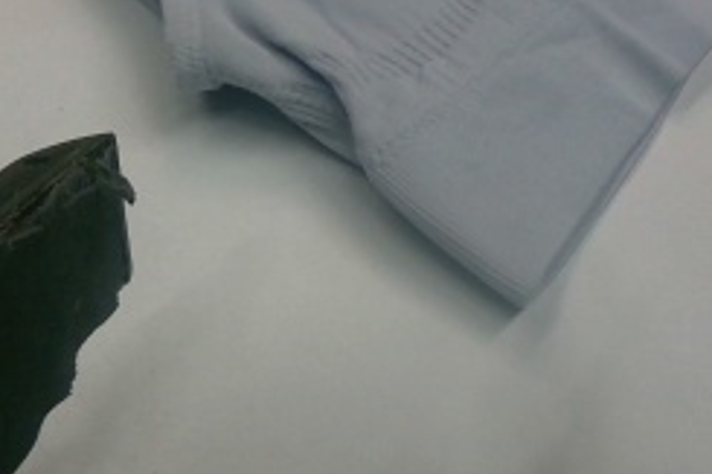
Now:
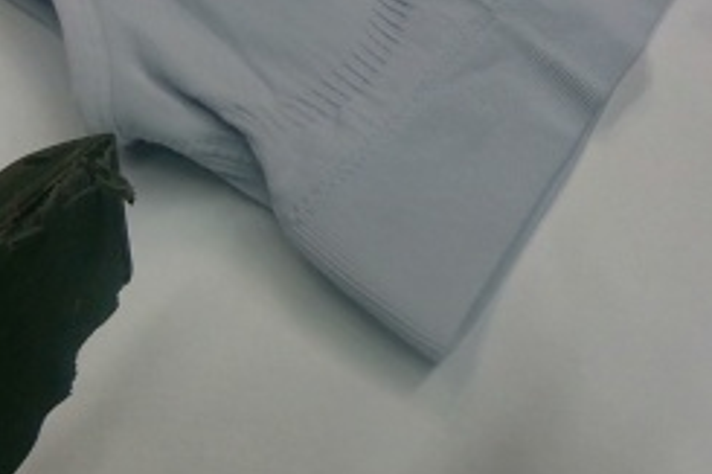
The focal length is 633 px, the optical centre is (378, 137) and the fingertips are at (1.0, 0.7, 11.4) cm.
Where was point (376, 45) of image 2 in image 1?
[456, 13]
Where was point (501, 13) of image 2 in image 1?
out of view
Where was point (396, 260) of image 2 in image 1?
[479, 207]
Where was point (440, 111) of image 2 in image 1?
[519, 78]
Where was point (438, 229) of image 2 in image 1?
[519, 184]
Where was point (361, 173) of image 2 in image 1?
[444, 124]
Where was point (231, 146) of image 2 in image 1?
[314, 95]
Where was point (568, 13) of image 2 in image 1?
out of view
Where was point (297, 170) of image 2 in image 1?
[382, 116]
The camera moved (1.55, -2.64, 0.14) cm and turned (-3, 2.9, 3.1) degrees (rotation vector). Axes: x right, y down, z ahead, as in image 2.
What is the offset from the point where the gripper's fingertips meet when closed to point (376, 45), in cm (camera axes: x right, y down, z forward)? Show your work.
Match in image 1: (456, 13)
Lens distortion: small
With the camera's turn undone = (456, 13) rotated by (3, -2.9, -3.1) degrees = (417, -24)
Shift in y = -24 - 45 = -69 px
Pixels from centre = -24 - 137 = -161 px
Depth = (focal length · move down - pixels from centre · move ahead) / shift = (633 · (-2.64) - (-161) · 0.14) / (-69) = (-1671.12 - (-22.54)) / (-69) = -1648.58 / (-69) = 23.9 cm
Right of the camera = (x - centre x) · depth / focal length = (376 - 378) · 23.9 / 633 = -0.1 cm
Down from the camera = (y - centre y) · depth / focal length = (45 - 137) · 23.9 / 633 = -3.5 cm
Offset = (right, down, depth) - fingertips = (-0.1, -3.5, 23.9) - (1.0, 0.7, 11.4) = (-1.1, -4.2, 12.5) cm
Is that point where the fingertips would close? no
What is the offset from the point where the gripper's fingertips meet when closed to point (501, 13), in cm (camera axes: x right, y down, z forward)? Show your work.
Match in image 1: out of view, so can't triangulate
Estimated depth ≈ 25.6 cm
Right of the camera = (x - centre x) · depth / focal length = (501 - 378) · 25.6 / 633 = 5.0 cm
Down from the camera = (y - centre y) · depth / focal length = (13 - 137) · 25.6 / 633 = -5.0 cm
Offset = (right, down, depth) - fingertips = (5.0, -5.0, 25.6) - (1.0, 0.7, 11.4) = (4.0, -5.7, 14.2) cm
Is that point where the fingertips would close? no
